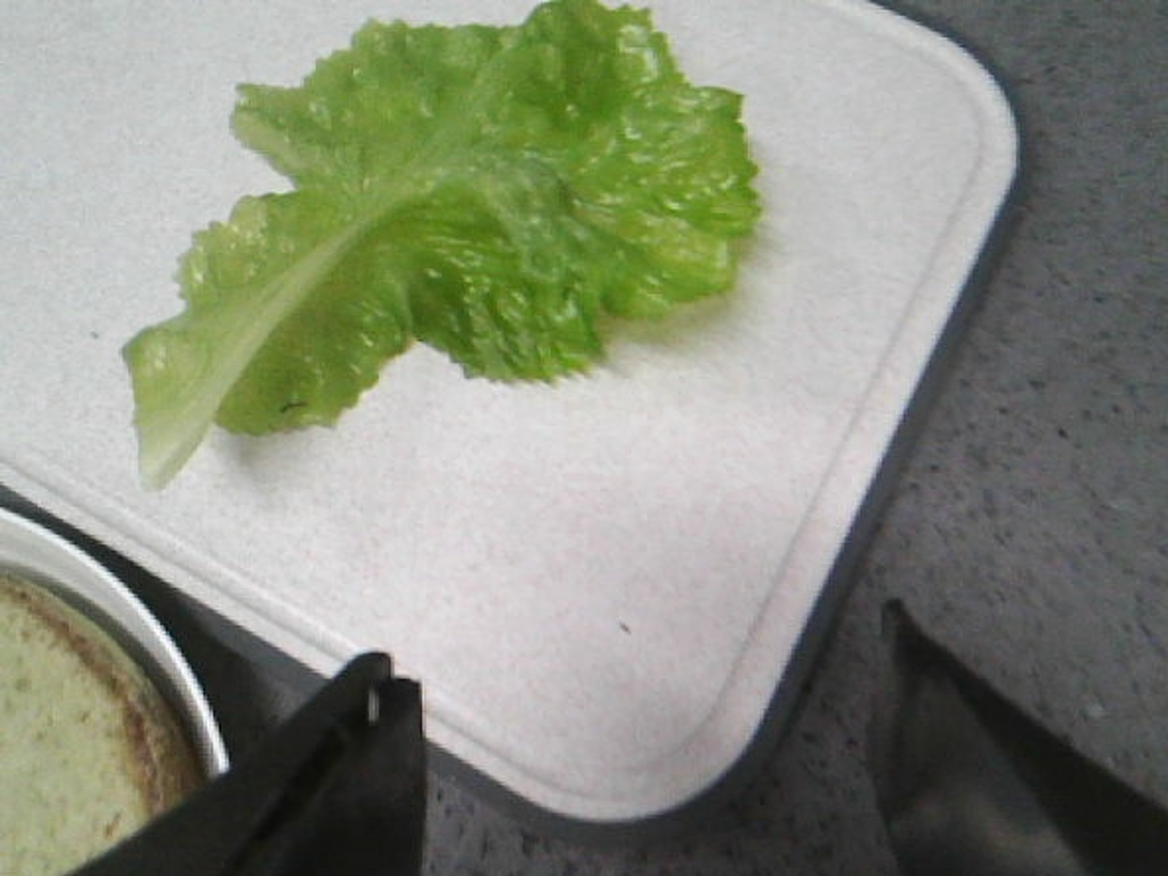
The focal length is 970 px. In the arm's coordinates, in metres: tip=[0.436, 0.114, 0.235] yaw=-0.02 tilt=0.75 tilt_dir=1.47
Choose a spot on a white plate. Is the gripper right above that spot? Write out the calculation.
White plate: at (594, 557)
Where the gripper would land: (615, 776)
Offset right in the picture ≈ -0.004 m
Offset up in the picture ≈ 0.049 m
Picture right, in the arm's axes = (cos(yaw), sin(yaw)) = (cos(-0.02), sin(-0.02)) = (1.000, -0.020)
Picture up, in the arm's axes = (-sin(yaw), cos(yaw)) = (0.020, 1.000)
Move = offset right × picture right + offset up × picture up = -0.004 × (1.000, -0.020) + 0.049 × (0.020, 1.000) = (-0.003, 0.049) m
New position = tip + move = (0.436, 0.114) + (-0.003, 0.049) = (0.433, 0.163) m
Length of the move = √((-0.003)² + 0.049²) = 0.049 m
Lined up (within 0.02 m)? 0.049 ≥ 0.02, so no
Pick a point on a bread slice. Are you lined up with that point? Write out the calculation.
Bread slice: at (99, 758)
Where the gripper would land: (615, 776)
Offset right in the picture ≈ -0.099 m
Offset up in the picture ≈ 0.004 m
Picture right, in the arm's axes = (cos(yaw), sin(yaw)) = (cos(-0.02), sin(-0.02)) = (1.000, -0.020)
Picture up, in the arm's axes = (-sin(yaw), cos(yaw)) = (0.020, 1.000)
Move = offset right × picture right + offset up × picture up = -0.099 × (1.000, -0.020) + 0.004 × (0.020, 1.000) = (-0.099, 0.006) m
New position = tip + move = (0.436, 0.114) + (-0.099, 0.006) = (0.337, 0.120) m
Length of the move = √((-0.099)² + 0.006²) = 0.099 m
Lined up (within 0.02 m)? 0.099 ≥ 0.02, so no
